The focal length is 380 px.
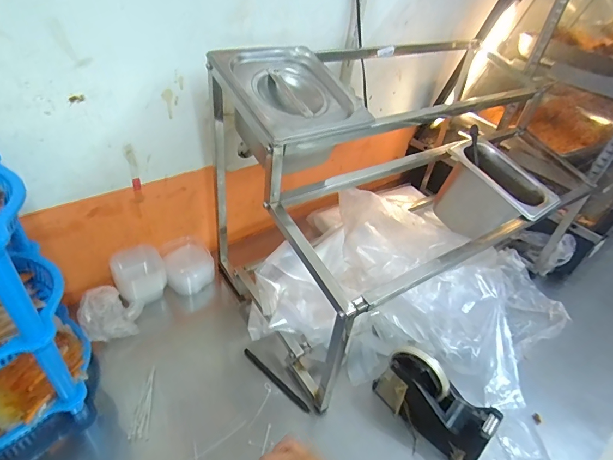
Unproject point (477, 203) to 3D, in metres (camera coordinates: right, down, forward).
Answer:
(0.300, -0.047, 0.679)

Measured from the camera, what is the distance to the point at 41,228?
1.768ft

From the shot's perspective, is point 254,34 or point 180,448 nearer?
point 180,448

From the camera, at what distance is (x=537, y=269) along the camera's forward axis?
851 millimetres

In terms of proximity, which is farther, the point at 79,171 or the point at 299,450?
the point at 79,171

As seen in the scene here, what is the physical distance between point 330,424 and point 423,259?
0.282 meters

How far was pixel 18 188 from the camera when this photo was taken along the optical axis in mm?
379

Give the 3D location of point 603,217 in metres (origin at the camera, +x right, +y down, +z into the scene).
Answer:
(0.589, -0.026, 0.771)

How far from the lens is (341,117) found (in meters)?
0.489

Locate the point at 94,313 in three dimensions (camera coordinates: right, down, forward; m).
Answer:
(-0.320, 0.126, 0.563)

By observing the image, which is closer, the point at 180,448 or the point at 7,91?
the point at 7,91

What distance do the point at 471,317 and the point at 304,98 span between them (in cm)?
45.3

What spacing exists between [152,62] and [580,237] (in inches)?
33.94

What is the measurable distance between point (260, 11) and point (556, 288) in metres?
0.795

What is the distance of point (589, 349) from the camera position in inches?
28.20

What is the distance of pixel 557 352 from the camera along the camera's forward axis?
2.265ft

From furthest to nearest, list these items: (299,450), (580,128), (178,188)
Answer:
(580,128)
(178,188)
(299,450)

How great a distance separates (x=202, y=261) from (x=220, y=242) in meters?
0.048

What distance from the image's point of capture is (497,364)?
2.074 feet

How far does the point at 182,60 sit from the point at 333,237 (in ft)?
1.340

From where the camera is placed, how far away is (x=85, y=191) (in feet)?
1.804

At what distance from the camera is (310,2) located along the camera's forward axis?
0.614 m

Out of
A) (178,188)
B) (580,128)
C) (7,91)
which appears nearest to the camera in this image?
(7,91)
